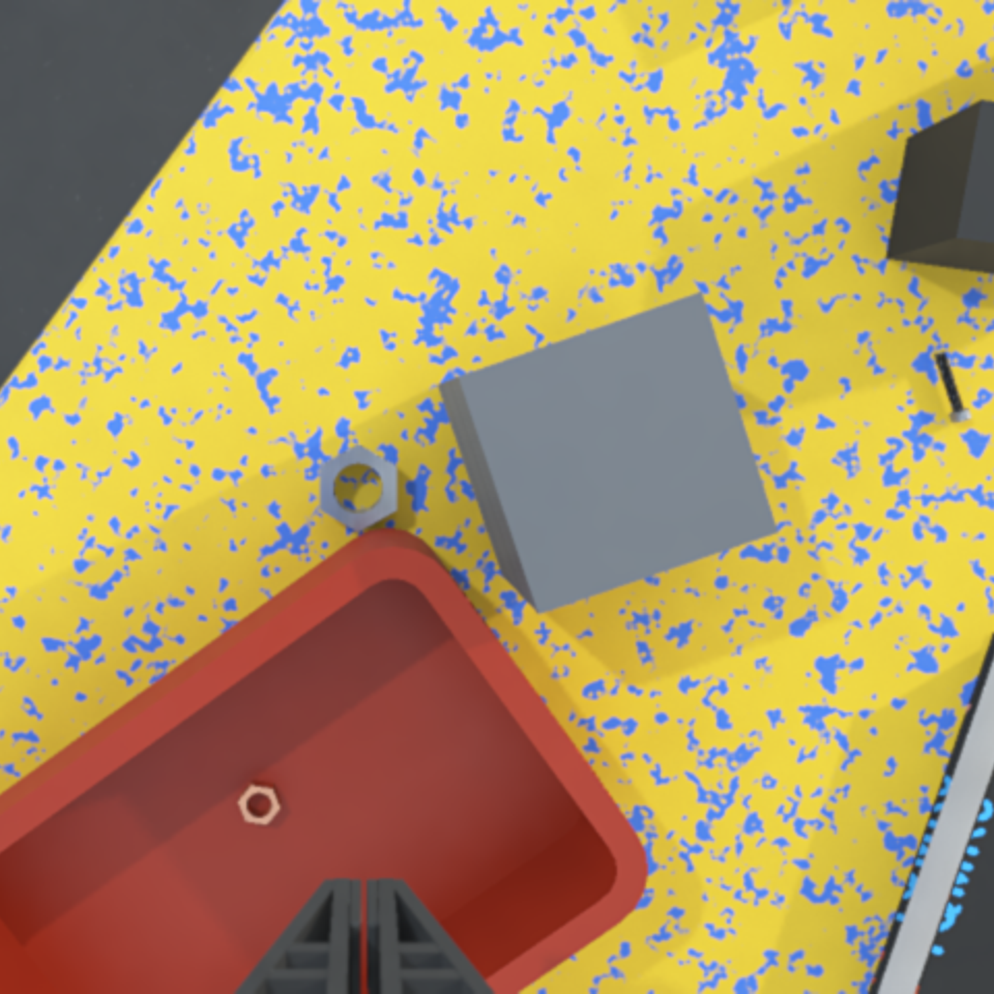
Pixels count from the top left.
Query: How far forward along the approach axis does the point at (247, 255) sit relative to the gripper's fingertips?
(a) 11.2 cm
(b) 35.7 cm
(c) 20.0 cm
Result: a
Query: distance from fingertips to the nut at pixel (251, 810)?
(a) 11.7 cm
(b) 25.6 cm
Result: a
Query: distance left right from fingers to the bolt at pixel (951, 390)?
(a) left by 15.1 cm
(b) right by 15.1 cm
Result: b
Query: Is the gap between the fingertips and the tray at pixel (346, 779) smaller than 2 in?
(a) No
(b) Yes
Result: a
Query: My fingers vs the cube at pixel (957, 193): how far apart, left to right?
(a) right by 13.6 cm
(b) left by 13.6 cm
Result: a
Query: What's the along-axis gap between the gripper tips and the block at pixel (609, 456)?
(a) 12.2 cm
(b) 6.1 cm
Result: b
